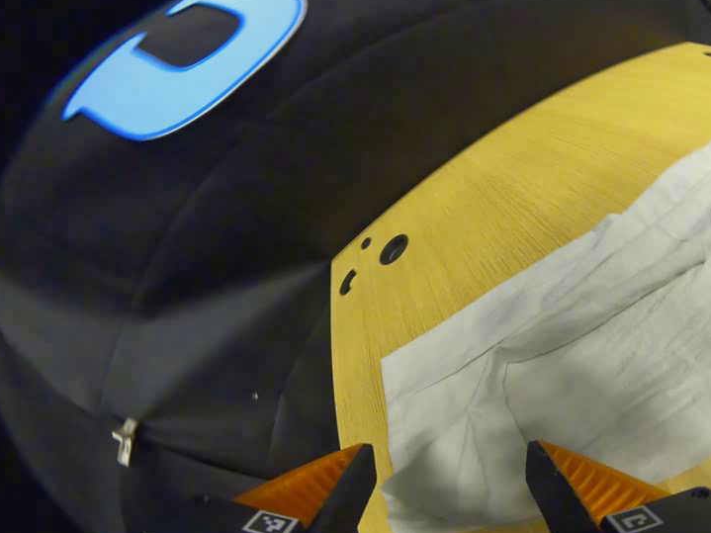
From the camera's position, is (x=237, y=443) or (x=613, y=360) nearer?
(x=613, y=360)

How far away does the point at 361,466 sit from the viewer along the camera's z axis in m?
0.115

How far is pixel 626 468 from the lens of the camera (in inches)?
3.35

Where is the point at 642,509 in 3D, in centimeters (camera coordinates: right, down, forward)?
(7.3, 7.6, 3.3)

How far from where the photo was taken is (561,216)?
27.1 centimetres

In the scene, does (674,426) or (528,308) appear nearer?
(674,426)

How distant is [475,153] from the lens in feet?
1.691

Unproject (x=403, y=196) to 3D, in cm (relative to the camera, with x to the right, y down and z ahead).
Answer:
(8.8, -15.6, 60.0)

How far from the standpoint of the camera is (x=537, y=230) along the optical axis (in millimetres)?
283

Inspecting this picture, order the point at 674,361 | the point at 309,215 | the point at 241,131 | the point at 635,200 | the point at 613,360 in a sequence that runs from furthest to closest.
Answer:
1. the point at 309,215
2. the point at 241,131
3. the point at 635,200
4. the point at 613,360
5. the point at 674,361

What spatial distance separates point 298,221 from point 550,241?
0.442m

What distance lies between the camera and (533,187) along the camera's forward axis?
13.21 inches

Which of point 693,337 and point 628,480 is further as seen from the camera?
point 693,337

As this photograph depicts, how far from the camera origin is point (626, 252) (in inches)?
6.76

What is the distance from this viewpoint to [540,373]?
0.169 meters

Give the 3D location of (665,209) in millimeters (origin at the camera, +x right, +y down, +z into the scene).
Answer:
(240, -67, 162)

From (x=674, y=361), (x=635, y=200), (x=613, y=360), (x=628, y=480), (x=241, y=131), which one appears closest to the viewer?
(x=628, y=480)

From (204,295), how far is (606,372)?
2.052 ft

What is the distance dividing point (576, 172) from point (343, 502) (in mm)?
406

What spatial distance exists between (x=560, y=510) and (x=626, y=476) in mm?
31

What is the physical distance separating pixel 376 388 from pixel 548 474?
0.239 meters

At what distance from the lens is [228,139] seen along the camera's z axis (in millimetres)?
435

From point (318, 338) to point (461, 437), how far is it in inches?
19.06
